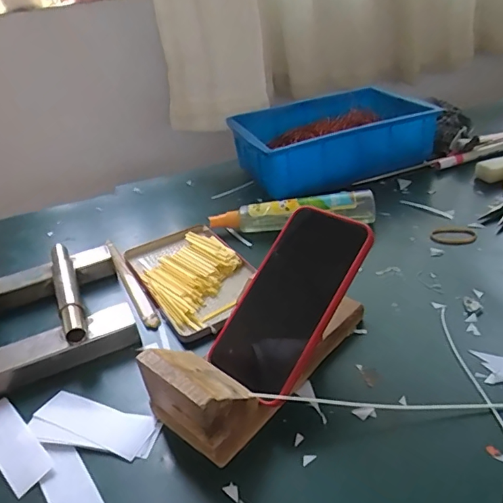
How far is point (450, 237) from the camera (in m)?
0.57
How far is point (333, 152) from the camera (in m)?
0.74
